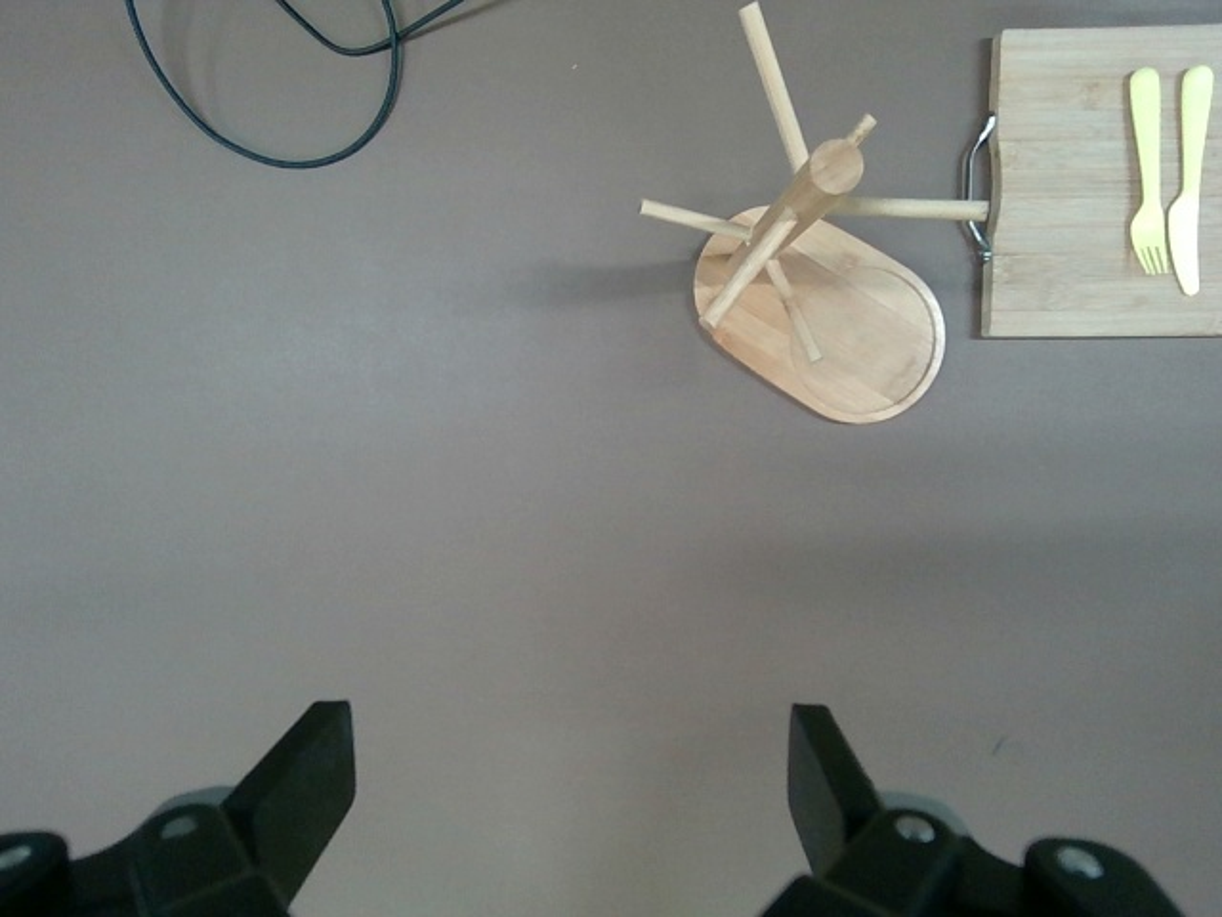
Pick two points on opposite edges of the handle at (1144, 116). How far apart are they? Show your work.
Physical span ≈ 9.9 cm
Edge pixels: (1144, 67), (1144, 199)
Span in pixels = 199 - 67 = 132 px
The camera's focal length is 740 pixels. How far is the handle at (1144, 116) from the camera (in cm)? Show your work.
Distance from the camera = focal length · physical span / span in pixels = 740 · 9.9 / 132 = 55.5 cm
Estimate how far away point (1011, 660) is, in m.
0.646
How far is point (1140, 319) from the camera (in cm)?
59.9
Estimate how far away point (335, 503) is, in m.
0.643
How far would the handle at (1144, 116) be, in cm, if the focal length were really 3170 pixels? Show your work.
Distance from the camera = focal length · physical span / span in pixels = 3170 · 9.9 / 132 = 237.8 cm
